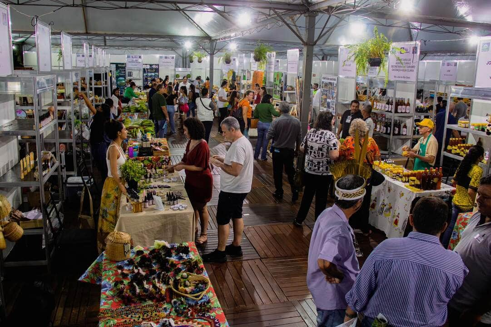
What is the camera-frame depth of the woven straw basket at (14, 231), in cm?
354.1
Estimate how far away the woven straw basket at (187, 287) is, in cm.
268.6
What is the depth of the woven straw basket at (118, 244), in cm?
300.4
